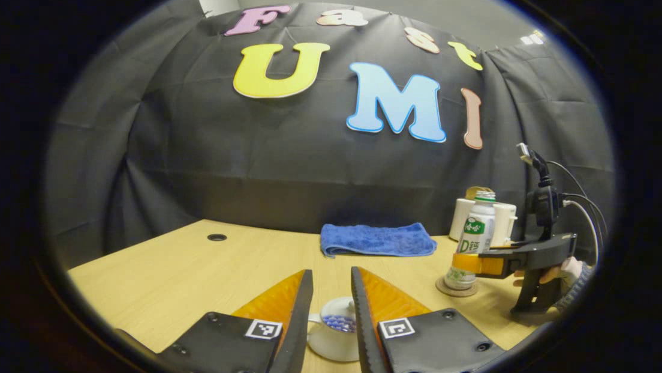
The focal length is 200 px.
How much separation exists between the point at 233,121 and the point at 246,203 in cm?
33.3

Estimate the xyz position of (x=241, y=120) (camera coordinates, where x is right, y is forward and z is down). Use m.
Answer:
(-0.312, 0.578, -0.264)

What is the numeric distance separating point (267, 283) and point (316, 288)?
0.094m

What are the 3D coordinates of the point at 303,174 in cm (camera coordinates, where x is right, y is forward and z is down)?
(-9.1, 61.1, -4.4)

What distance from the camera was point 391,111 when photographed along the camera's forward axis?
63.9 cm

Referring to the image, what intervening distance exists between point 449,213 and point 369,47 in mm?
918

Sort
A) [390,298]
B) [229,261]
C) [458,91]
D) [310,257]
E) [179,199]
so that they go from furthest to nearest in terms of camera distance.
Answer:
[458,91]
[179,199]
[310,257]
[229,261]
[390,298]

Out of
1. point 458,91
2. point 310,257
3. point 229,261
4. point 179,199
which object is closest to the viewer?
point 229,261

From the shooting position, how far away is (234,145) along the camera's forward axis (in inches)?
22.78

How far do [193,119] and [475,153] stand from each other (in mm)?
1193

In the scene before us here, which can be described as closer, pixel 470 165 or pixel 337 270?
pixel 337 270

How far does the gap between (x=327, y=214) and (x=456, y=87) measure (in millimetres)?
926

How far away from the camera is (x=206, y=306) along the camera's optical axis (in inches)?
7.22

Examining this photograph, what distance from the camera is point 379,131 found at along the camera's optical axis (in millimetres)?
638

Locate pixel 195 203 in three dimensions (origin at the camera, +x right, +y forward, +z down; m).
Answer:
(-0.513, 0.587, 0.073)

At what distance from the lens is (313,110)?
24.25 inches

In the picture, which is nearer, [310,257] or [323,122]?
[310,257]

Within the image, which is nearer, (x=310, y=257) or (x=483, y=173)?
(x=310, y=257)

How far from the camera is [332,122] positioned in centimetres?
62.3

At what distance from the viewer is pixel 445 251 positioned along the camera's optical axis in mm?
498

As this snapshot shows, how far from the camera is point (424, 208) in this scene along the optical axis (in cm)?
66.1

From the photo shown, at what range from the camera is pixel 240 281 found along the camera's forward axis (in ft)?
0.933

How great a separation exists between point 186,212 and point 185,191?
4.12 inches
